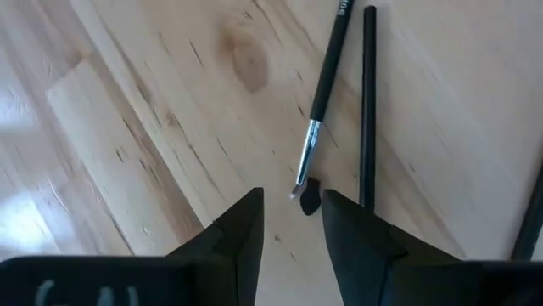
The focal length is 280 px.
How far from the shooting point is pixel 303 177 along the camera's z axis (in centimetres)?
12.8

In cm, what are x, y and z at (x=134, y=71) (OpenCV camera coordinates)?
(-7.4, -4.4, 14.5)

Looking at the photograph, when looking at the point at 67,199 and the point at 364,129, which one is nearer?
the point at 364,129

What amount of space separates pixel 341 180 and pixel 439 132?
1.82 inches

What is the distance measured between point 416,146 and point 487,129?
0.028 m

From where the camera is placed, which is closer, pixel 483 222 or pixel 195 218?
pixel 483 222

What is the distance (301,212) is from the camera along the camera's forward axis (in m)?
0.129

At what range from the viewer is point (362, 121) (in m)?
0.122

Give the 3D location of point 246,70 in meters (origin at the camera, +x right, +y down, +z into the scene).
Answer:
(-0.013, -0.041, 0.133)

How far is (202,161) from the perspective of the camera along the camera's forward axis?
0.139m

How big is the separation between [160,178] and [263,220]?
7.6cm

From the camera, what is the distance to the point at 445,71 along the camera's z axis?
0.378ft

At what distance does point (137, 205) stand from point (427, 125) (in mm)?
148

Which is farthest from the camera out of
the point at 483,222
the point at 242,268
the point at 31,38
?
the point at 31,38

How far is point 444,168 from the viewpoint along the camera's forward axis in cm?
11.6

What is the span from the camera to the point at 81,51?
0.499 ft

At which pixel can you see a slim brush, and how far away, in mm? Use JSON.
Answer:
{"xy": [321, 99], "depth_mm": 124}

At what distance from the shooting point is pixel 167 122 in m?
0.142
